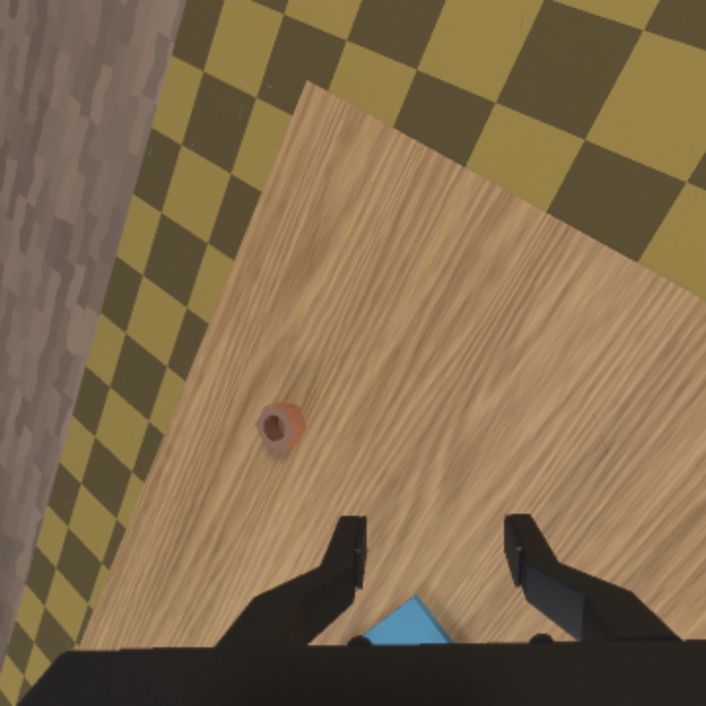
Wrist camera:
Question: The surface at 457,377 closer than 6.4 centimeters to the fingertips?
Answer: No

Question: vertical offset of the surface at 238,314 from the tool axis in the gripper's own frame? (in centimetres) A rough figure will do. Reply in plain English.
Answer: Viewed through the wrist-mounted camera, the surface at 238,314 is displaced vertically from the gripper's boresight by 4 centimeters up.

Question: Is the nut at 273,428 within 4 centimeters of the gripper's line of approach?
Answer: No

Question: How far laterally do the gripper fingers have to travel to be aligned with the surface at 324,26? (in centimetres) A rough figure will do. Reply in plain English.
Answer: The left/right displacement of the surface at 324,26 relative to the tool tip is 5 centimeters to the left.

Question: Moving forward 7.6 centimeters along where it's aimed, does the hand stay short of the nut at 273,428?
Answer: Yes

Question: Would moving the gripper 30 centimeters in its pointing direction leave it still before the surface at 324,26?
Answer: No

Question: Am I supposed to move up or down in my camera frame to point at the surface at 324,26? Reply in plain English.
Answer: In image space, the end effector points at the surface at 324,26 after moving up.

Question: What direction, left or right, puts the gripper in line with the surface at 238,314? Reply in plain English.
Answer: In this image, the surface at 238,314 sits on the gripper's left.

